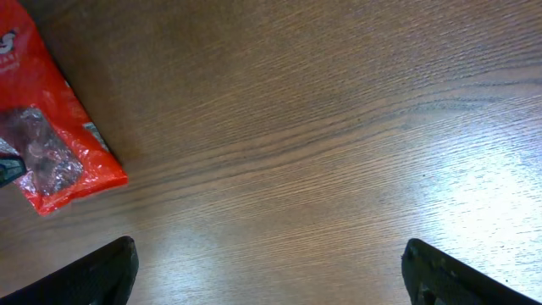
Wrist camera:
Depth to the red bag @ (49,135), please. 23.6cm
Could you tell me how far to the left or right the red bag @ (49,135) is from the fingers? 19.1cm to the left
